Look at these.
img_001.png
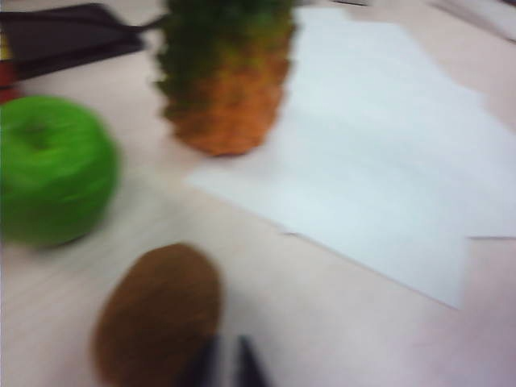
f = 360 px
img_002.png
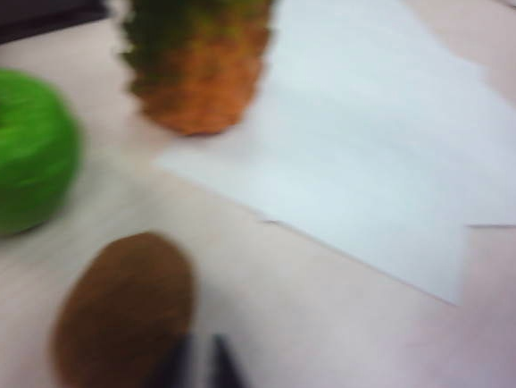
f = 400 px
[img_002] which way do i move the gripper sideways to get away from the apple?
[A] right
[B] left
[A] right
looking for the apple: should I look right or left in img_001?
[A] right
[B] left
[B] left
